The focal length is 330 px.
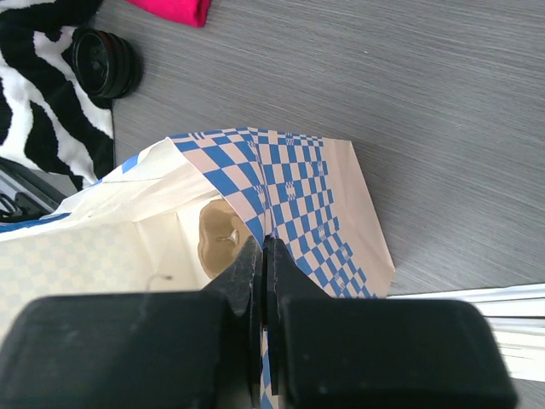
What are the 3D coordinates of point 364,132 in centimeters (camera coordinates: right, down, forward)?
(10.2, -8.0, 37.1)

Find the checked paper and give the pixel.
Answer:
(306,195)

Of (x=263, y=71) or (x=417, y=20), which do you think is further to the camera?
(x=263, y=71)

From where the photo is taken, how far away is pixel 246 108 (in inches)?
16.96

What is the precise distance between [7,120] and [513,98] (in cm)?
62.6

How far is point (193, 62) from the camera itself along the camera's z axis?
0.459 m

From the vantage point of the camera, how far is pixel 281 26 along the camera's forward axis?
0.401m

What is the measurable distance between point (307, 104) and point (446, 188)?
0.180 meters

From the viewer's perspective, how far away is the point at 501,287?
0.328 m

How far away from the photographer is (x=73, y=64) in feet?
1.594

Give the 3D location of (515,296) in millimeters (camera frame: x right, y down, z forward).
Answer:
(236, 90, 322)

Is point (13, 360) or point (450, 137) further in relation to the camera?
point (450, 137)

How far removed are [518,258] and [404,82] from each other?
0.209 metres

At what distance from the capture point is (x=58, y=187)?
2.013 ft

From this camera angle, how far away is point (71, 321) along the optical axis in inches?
1.28

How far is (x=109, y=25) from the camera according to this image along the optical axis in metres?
0.521

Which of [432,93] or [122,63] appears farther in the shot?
[122,63]

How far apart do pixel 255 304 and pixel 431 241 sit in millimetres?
327
